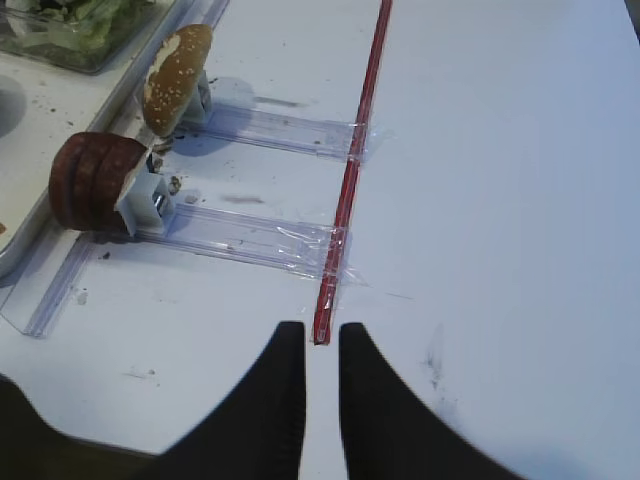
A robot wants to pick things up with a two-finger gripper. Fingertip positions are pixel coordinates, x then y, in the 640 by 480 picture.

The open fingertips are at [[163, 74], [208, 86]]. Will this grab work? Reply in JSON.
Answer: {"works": false, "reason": "too_narrow"}

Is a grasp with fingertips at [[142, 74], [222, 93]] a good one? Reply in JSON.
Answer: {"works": true}

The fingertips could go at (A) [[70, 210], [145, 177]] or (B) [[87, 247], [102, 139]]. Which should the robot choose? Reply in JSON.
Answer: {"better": "B", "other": "too_narrow"}

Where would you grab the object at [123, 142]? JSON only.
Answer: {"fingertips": [[35, 216], [174, 166]]}

